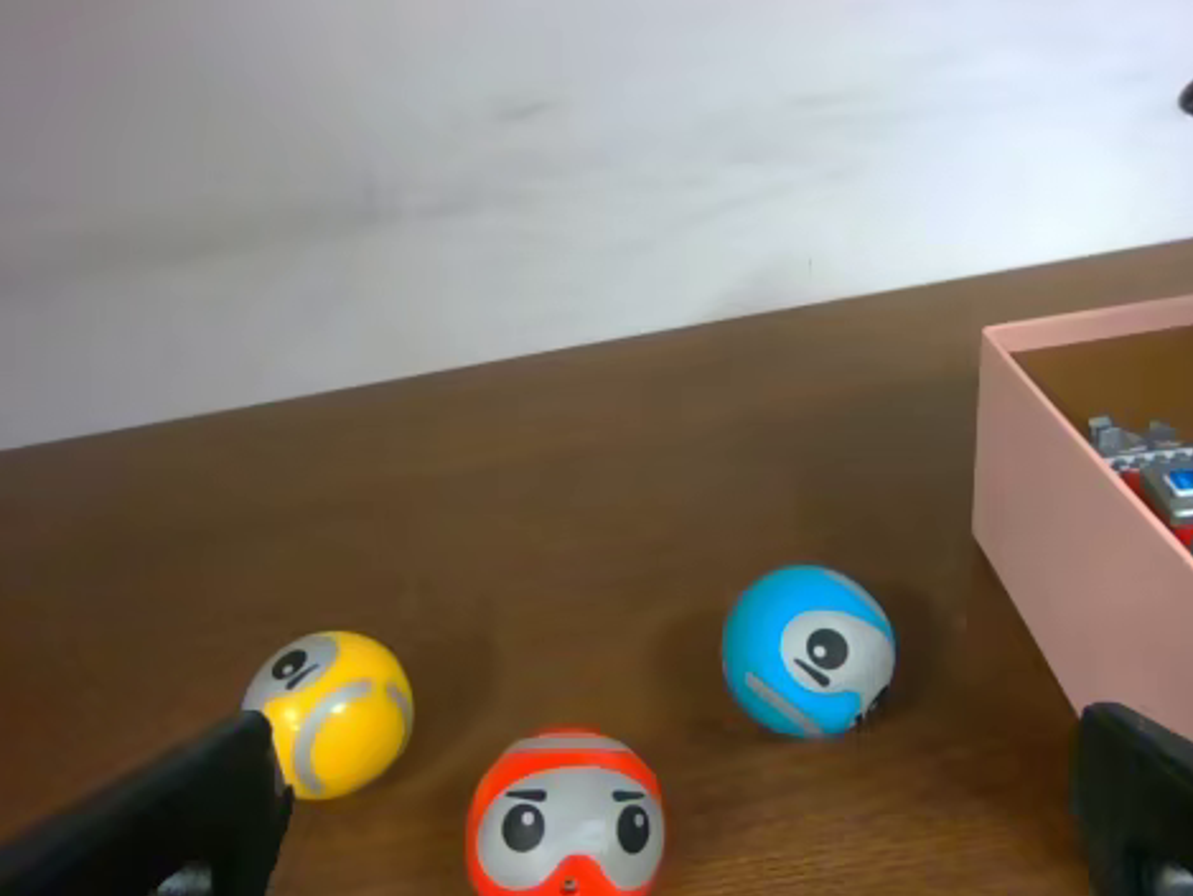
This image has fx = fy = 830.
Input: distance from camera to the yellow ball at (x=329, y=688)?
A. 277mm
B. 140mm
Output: A
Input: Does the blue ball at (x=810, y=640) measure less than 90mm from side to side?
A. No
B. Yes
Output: B
